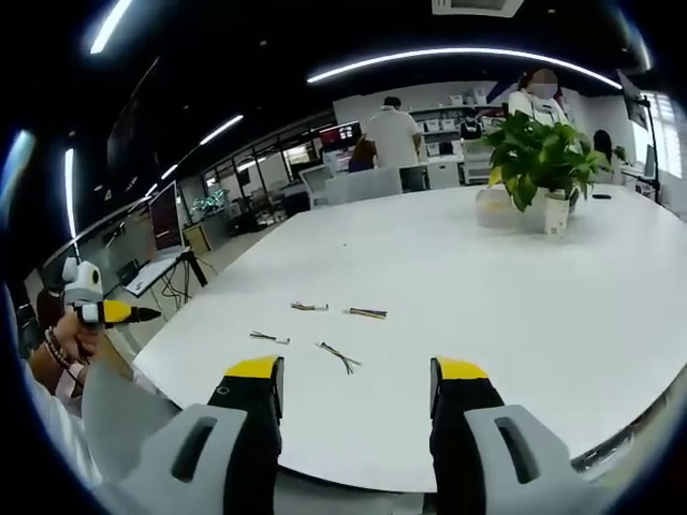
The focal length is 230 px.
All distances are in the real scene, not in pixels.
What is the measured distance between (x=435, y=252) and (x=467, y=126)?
4.653 m

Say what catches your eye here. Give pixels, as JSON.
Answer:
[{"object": "plant", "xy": [537, 161]}, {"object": "forked cable", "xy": [344, 358]}, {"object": "small cable", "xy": [269, 338]}]

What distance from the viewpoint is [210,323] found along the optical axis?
478 millimetres

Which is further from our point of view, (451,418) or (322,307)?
(322,307)

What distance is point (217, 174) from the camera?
513.8cm

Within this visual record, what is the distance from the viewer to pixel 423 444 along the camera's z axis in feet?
0.559

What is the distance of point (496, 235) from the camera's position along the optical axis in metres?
0.509

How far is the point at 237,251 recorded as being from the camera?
11.754 feet

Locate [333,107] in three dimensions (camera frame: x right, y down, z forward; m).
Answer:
(-0.453, -3.807, 4.712)

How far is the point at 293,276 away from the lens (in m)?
0.597

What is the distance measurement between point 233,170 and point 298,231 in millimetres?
5519

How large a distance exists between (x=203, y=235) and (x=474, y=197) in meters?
4.857

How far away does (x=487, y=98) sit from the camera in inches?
152.51

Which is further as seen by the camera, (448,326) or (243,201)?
(243,201)

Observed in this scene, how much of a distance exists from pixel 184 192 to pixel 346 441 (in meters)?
6.734

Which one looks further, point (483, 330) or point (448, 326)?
point (448, 326)

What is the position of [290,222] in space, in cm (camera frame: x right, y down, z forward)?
(-32.8, -20.5, 117.9)

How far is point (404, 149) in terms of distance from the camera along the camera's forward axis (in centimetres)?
235.5
